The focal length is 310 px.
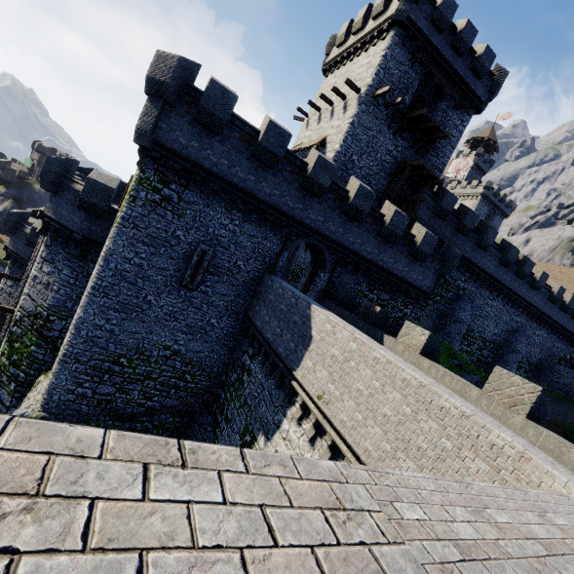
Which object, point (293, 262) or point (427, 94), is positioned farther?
point (293, 262)

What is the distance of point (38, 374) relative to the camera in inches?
722

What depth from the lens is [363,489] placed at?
2.08m

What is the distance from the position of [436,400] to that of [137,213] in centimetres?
1394

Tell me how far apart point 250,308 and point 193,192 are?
263 inches

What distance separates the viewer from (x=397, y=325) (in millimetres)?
22414

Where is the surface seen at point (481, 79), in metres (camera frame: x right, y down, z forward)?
(15.28, -16.31, 24.98)

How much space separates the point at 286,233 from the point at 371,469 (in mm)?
15789

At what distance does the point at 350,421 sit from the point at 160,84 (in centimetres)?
1465

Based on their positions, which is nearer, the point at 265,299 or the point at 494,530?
the point at 494,530

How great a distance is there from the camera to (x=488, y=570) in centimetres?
191

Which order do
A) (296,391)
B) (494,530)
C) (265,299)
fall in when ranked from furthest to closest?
(265,299) > (296,391) > (494,530)

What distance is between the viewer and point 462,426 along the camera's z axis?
21.0ft

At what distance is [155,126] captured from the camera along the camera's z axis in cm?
1323

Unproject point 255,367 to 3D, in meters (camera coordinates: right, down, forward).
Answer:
(-1.56, 4.00, 15.36)

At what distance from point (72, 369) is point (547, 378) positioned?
45.8 m

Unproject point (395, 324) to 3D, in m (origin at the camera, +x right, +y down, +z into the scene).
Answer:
(7.77, 2.68, 22.76)

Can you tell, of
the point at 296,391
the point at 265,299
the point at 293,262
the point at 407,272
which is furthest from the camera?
the point at 293,262

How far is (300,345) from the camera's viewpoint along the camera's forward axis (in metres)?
12.0

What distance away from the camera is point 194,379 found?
698 inches

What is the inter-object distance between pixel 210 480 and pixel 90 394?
1775cm

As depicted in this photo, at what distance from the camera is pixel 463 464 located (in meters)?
6.16

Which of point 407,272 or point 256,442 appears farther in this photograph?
point 407,272
